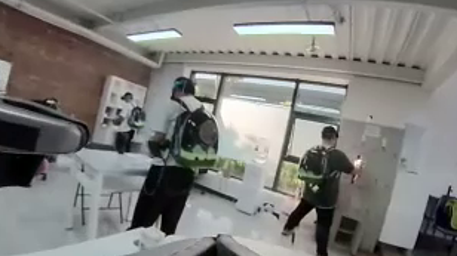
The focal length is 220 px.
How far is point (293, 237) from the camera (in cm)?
293.0
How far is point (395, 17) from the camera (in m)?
1.953
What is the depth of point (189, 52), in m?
4.993
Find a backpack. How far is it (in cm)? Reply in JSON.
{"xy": [313, 167], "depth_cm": 258.2}
